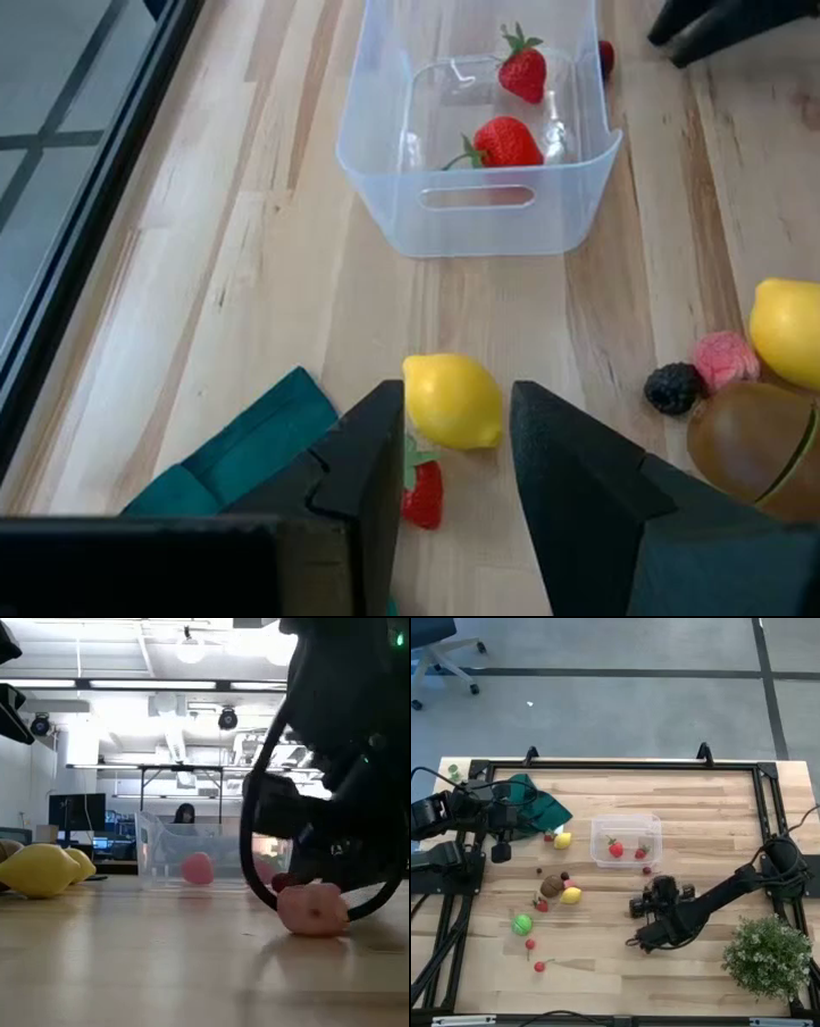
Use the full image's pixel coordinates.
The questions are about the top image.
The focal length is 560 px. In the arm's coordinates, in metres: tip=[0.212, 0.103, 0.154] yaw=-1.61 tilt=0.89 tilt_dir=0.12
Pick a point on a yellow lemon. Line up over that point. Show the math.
Yellow lemon: at (453, 399)
Spot straight below the gripper: (515, 538)
Offset right in the picture ≈ -0.022 m
Offset up in the picture ≈ 0.057 m
Picture right, in the arm's axes = (cos(yaw), sin(yaw)) = (cos(-1.61), sin(-1.61)) = (-0.039, -0.999)
Picture up, in the arm's axes = (-sin(yaw), cos(yaw)) = (0.999, -0.039)
Move = offset right * picture right + offset up * picture up = -0.022 * (-0.039, -0.999) + 0.057 * (0.999, -0.039) = (0.058, 0.020) m
Goal = tip + move = (0.212, 0.103) + (0.058, 0.020) = (0.270, 0.123) m
Length of the move = sqrt(0.058^2 + 0.020^2) = 0.061 m
Lined up already (within 0.02 m)? 0.061 >= 0.02, so no
